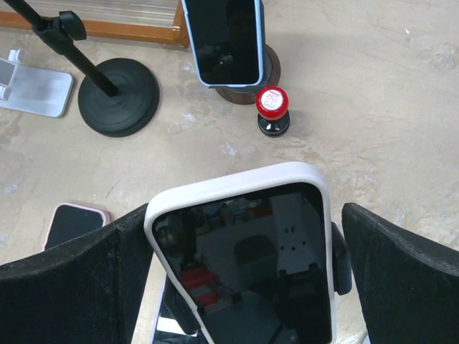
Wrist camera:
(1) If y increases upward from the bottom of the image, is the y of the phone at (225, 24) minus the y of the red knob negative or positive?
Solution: positive
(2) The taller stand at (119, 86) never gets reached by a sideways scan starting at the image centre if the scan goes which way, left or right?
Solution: right
